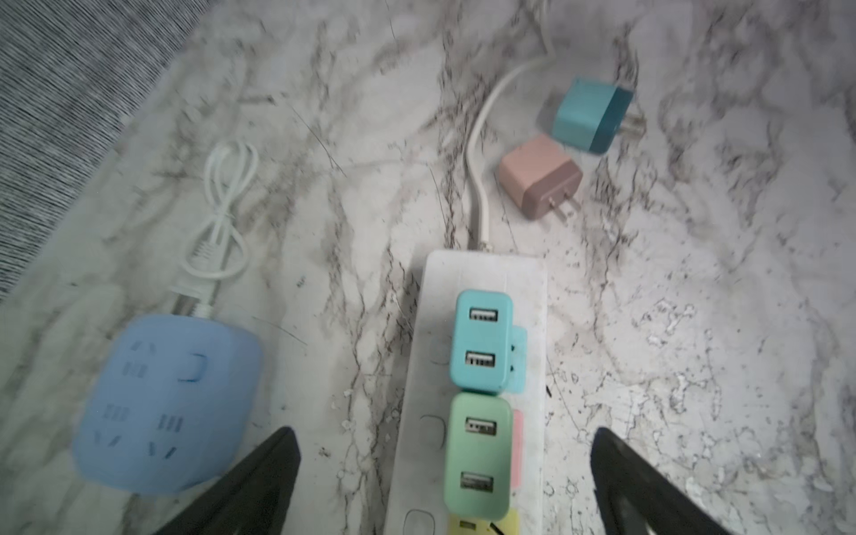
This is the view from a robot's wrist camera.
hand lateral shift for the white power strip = right 11 mm
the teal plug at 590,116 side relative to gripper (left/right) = right
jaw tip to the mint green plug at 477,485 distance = 32 mm
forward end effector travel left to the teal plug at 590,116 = 175 mm
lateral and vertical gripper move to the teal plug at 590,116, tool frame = right 109 mm / up 85 mm
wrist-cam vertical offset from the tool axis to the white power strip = up 7 mm
